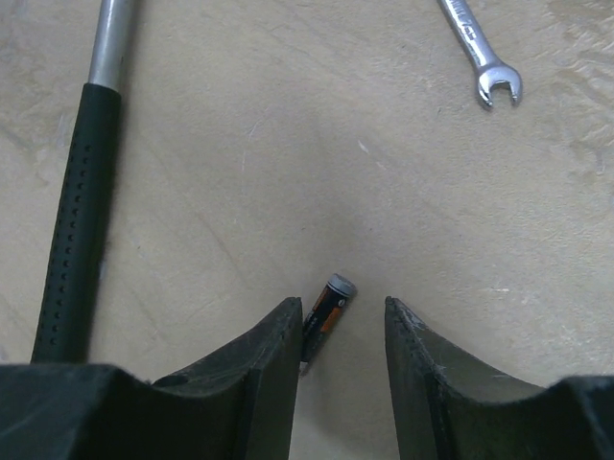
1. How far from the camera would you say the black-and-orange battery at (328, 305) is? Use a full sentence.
The distance from the camera to the black-and-orange battery at (328, 305) is 0.152 metres.
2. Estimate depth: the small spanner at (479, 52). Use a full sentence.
The estimated depth of the small spanner at (479, 52) from the camera is 0.145 metres.
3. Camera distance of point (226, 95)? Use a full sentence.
The camera sees point (226, 95) at a depth of 0.177 metres.
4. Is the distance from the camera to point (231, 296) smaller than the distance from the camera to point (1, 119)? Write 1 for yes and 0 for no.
1
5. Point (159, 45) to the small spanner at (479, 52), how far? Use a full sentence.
The small spanner at (479, 52) lies at a distance from point (159, 45) of about 0.134 metres.
